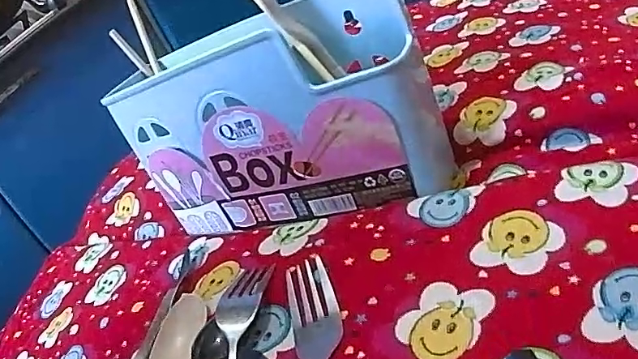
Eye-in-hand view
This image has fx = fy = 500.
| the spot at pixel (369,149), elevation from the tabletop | 1.1 in |
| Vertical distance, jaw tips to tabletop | 1.8 in |
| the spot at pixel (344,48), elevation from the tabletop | 2.5 in |
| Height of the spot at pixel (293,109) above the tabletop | 2.4 in |
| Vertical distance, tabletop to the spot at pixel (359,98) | 2.2 in |
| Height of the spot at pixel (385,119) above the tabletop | 1.7 in |
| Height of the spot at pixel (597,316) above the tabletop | 0.0 in |
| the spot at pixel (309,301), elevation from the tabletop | 0.0 in |
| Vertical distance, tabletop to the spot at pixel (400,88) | 2.1 in |
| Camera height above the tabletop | 5.9 in |
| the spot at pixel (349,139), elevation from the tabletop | 1.5 in |
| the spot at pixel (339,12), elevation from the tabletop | 3.4 in |
